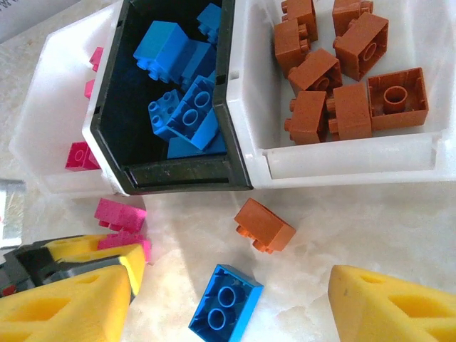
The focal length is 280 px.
orange lego (x, y): (265,225)
claw alignment to the blue lego located at (224,310): 3 millimetres to the left / 91 millimetres down
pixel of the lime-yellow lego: Lime-yellow lego not found
